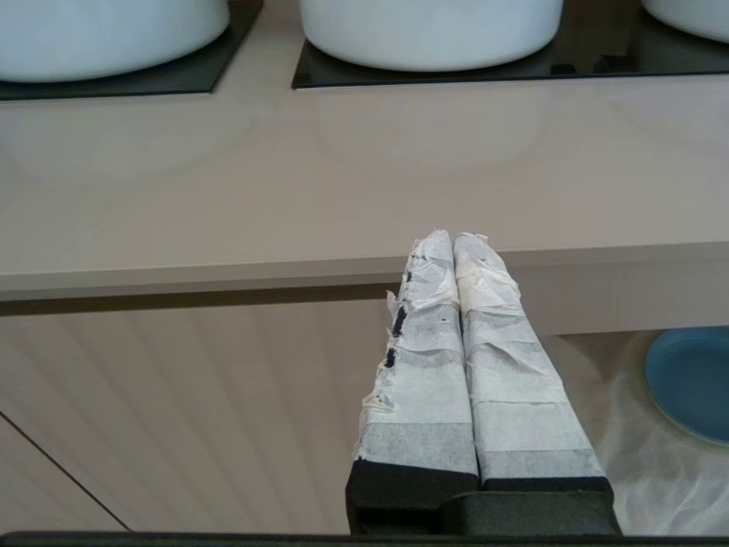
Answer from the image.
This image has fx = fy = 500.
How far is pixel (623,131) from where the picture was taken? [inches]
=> about 17.2 in
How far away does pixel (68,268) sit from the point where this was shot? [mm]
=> about 351 mm
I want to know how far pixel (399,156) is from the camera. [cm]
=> about 43.0 cm
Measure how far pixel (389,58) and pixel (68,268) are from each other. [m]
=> about 0.371 m
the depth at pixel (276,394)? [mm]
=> about 435 mm
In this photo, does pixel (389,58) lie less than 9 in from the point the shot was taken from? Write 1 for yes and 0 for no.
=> 0
